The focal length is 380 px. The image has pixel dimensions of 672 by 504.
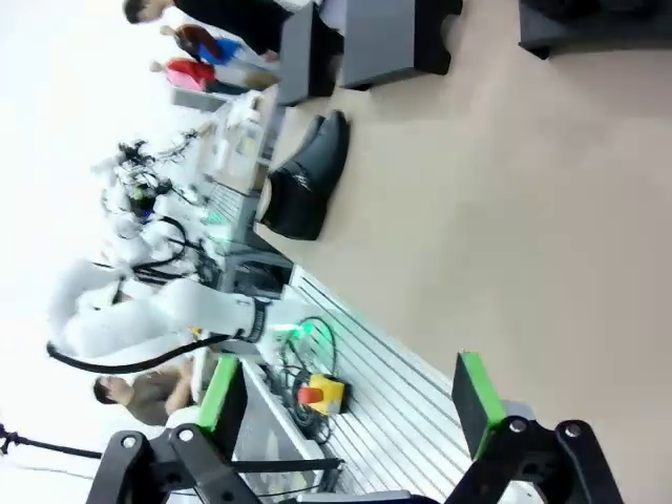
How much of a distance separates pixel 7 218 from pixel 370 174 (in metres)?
5.04

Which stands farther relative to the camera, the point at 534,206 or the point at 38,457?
the point at 38,457

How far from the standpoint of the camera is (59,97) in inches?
139.81

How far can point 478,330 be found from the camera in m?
0.39

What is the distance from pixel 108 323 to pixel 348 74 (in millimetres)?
761

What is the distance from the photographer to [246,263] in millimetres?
2172

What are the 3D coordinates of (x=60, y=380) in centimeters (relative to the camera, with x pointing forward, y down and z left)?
(276.7, 112.7, 258.6)

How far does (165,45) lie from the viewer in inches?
160.89

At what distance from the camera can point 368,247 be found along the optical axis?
0.60 m

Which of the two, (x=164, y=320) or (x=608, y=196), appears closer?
(x=608, y=196)

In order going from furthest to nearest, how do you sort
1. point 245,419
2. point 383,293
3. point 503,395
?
point 245,419 → point 383,293 → point 503,395

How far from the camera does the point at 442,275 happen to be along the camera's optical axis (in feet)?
1.48

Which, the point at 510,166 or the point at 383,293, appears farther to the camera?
the point at 383,293

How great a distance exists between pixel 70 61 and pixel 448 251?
532.3 centimetres

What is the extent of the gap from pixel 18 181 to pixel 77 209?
0.95 m

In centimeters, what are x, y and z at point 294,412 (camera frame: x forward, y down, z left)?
(95.0, 40.2, 11.2)

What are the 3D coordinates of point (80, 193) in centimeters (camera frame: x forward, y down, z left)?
(390.8, -82.0, 316.7)

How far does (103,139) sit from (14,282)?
2181 millimetres

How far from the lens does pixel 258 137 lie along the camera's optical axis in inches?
73.32

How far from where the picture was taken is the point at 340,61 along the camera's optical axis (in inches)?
32.23

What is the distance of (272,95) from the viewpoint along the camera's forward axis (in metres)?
1.85

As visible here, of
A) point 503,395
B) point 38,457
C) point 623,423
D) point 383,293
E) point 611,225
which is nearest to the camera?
point 623,423

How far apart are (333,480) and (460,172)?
679 millimetres
